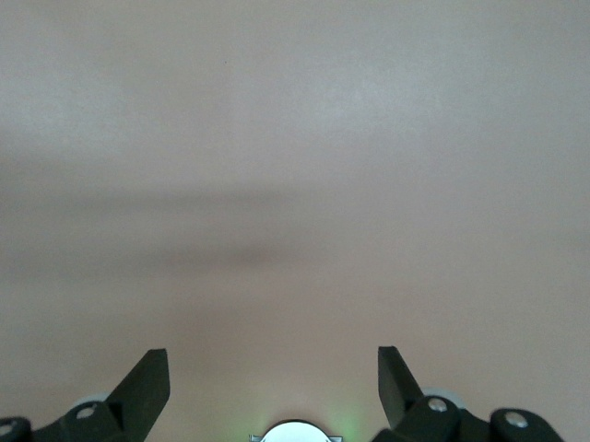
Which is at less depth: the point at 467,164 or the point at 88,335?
The point at 467,164
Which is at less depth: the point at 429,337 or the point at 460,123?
The point at 460,123
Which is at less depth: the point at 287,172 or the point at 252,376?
The point at 287,172
